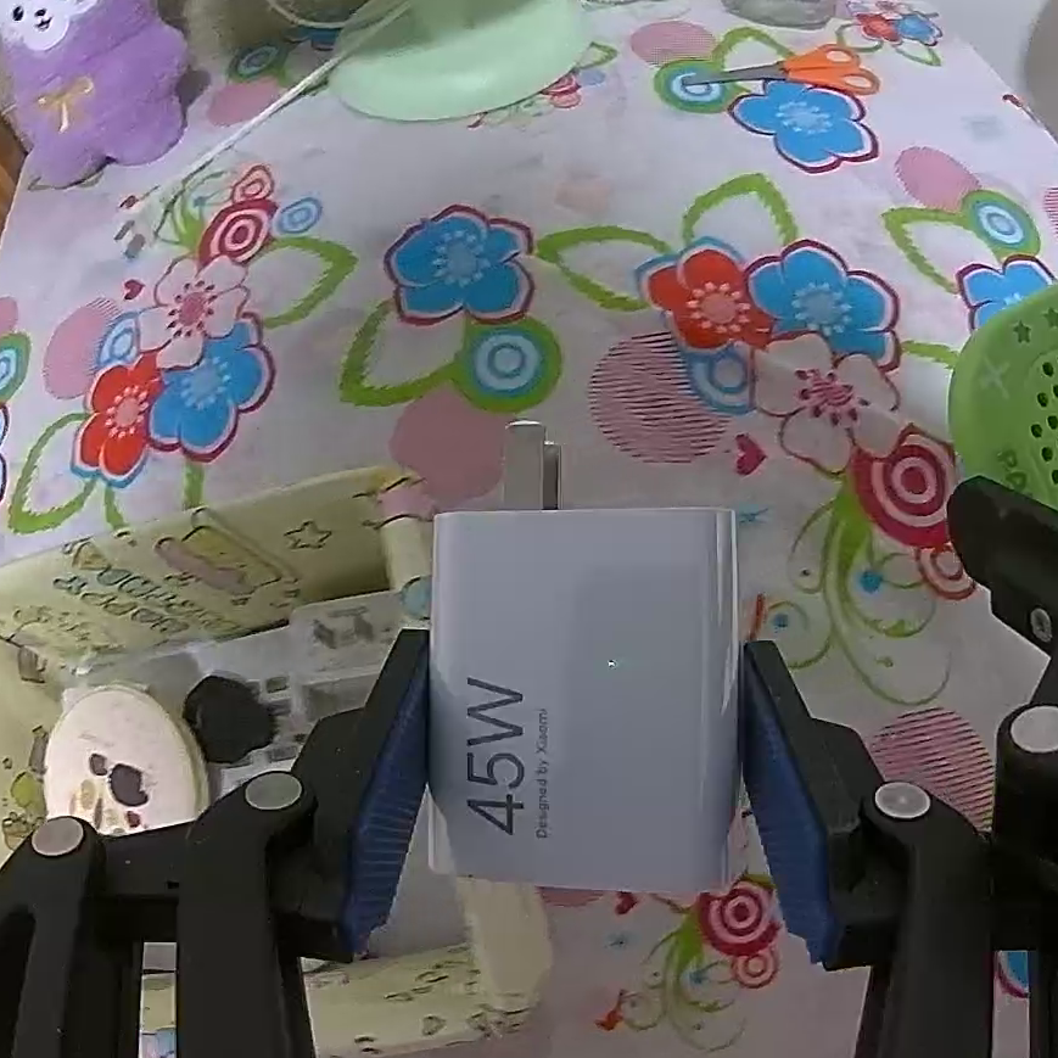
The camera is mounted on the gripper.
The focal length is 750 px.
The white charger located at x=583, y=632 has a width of 0.044 metres.
